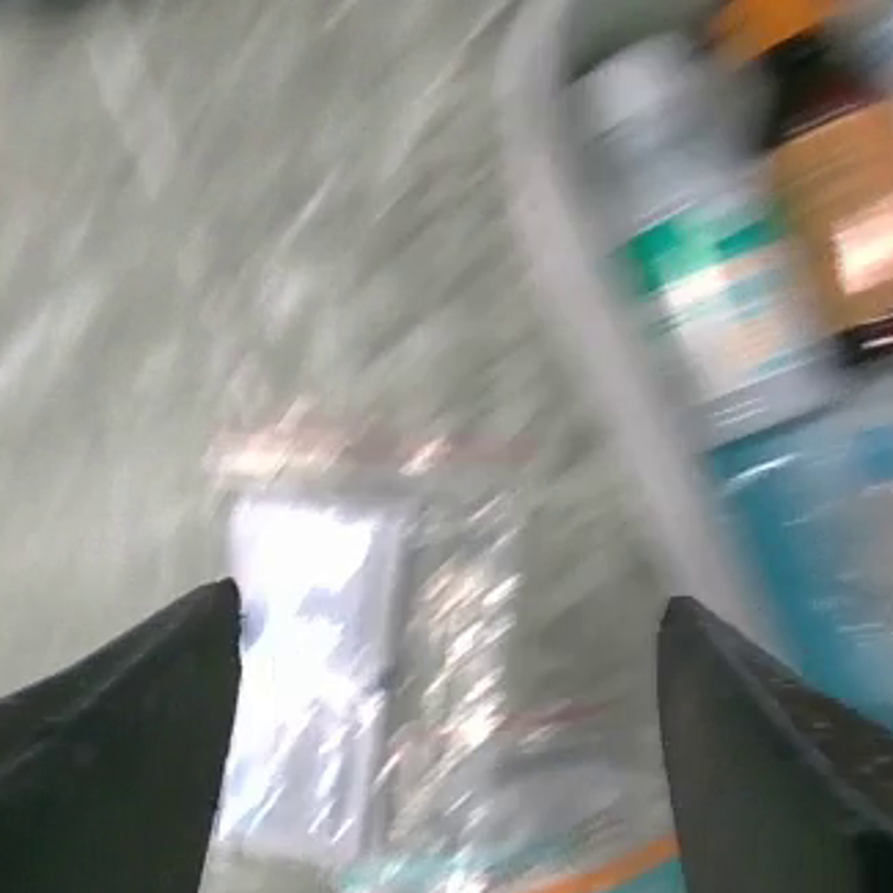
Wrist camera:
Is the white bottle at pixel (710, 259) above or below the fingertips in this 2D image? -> Above
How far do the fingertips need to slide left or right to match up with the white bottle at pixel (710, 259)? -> Right 57 mm
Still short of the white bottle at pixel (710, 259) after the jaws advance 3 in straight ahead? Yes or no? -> Yes
